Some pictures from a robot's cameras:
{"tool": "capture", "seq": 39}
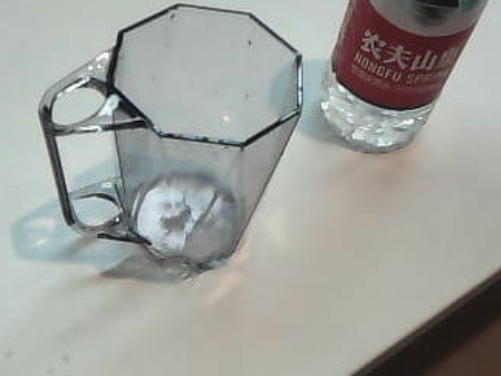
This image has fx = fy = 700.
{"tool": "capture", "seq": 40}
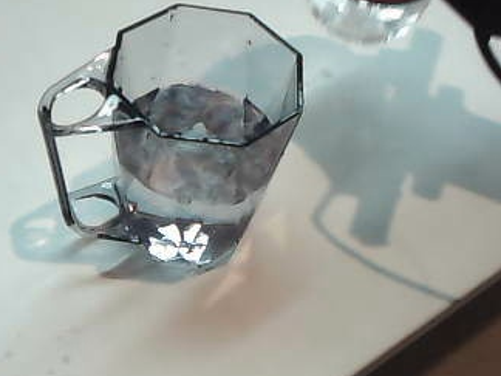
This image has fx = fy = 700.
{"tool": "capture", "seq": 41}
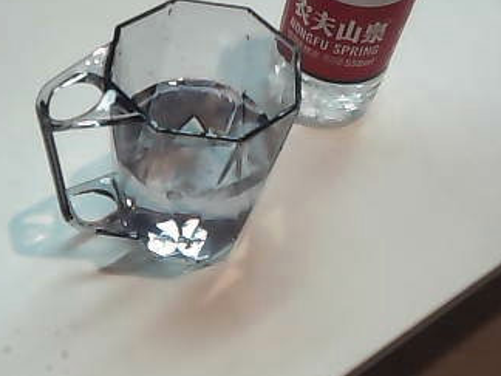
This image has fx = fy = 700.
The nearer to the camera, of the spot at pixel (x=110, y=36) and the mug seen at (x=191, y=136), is the mug seen at (x=191, y=136).
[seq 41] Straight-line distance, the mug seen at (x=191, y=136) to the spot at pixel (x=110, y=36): 7.8 in.
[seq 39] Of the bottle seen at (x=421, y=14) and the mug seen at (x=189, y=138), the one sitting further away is the bottle.
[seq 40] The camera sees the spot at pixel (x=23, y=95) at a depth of 15.7 in.
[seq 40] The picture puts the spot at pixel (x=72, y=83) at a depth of 11.1 in.
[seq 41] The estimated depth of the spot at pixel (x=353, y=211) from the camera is 15.1 in.
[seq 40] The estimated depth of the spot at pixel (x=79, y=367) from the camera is 12.0 in.
